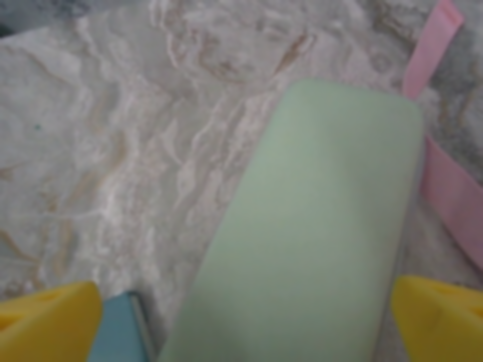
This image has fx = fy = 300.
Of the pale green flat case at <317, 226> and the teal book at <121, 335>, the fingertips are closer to the pale green flat case.
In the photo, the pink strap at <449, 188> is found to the right of the gripper.
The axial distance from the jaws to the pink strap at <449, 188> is 8 centimetres.
